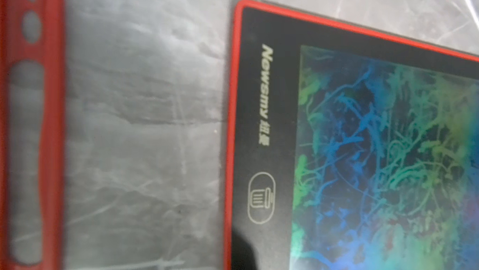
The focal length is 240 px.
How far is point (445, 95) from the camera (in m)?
0.135
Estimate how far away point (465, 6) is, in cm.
13.9
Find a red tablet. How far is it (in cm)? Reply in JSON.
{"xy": [382, 132], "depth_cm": 12.1}
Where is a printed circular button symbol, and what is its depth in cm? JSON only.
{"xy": [263, 183], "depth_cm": 10.1}
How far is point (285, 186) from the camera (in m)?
0.104
